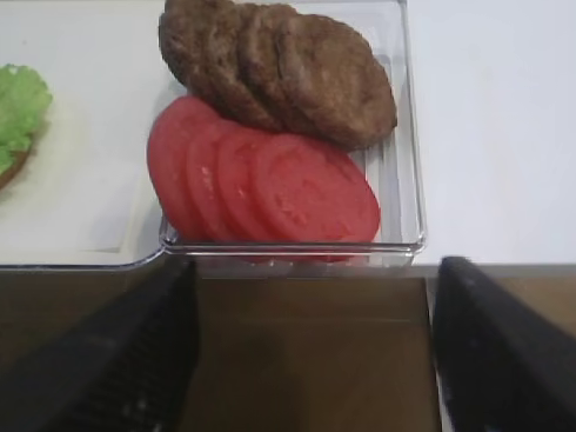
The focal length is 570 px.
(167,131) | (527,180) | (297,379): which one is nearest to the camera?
(167,131)

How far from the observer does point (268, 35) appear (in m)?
0.34

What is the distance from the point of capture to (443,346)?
0.381 ft

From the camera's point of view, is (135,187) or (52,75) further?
(52,75)

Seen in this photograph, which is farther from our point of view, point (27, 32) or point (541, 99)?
point (27, 32)

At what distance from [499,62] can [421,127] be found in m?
0.08

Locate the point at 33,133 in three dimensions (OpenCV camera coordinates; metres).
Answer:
(-0.169, -0.055, 0.392)

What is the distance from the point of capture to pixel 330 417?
42.60 inches

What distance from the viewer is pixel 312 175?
12.86 inches

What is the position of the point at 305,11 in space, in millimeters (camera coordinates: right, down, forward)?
(13, -157, 432)

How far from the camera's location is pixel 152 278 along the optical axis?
0.348ft

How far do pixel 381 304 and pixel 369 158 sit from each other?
851mm

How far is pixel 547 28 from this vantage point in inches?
16.10

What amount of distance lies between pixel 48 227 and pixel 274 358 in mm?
841

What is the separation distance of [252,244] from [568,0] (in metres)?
0.32

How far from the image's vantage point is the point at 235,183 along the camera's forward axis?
30.3 cm

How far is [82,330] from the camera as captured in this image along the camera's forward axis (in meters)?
0.09
